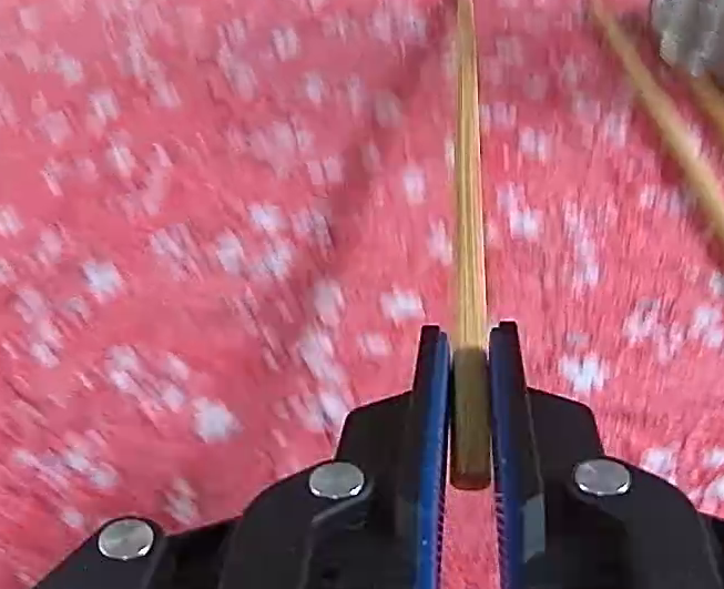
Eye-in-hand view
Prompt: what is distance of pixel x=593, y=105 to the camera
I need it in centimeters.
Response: 23.5

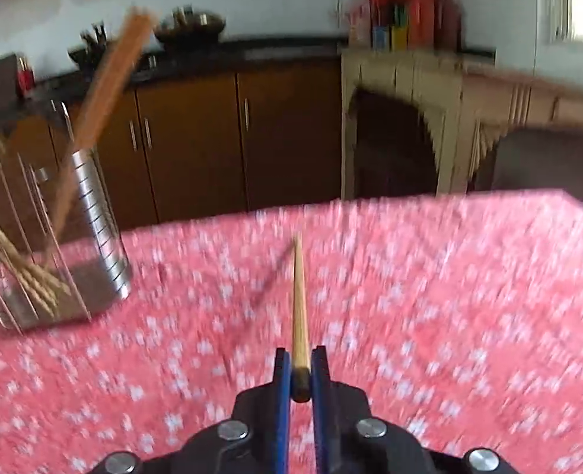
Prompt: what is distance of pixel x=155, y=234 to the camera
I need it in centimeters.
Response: 38.1

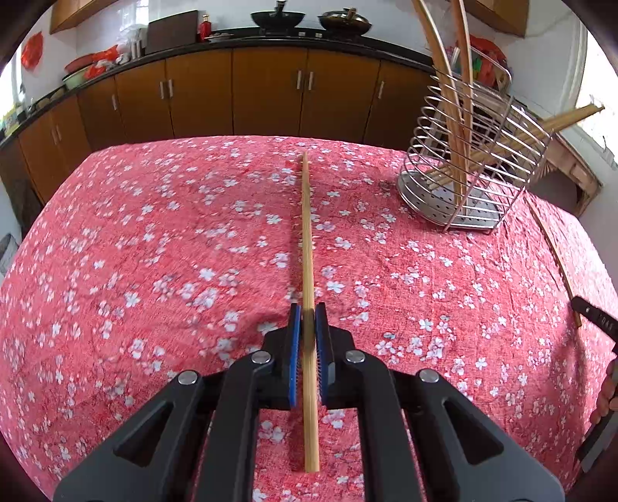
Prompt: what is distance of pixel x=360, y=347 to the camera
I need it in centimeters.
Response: 12.0

